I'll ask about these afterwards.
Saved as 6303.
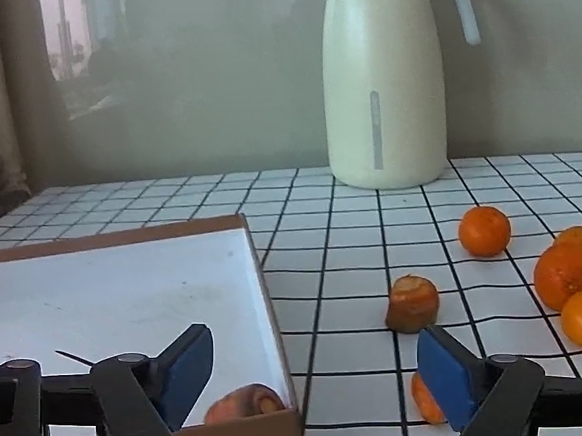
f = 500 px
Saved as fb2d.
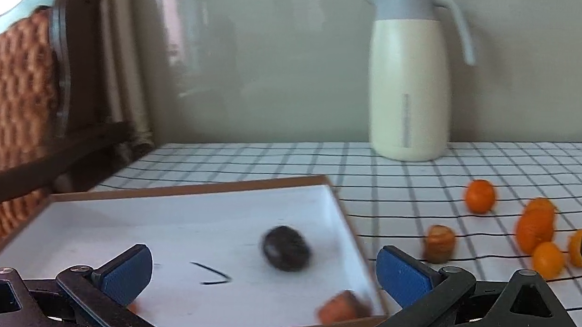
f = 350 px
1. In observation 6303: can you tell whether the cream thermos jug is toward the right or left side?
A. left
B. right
B
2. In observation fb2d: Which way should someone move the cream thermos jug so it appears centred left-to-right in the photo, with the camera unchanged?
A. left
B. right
A
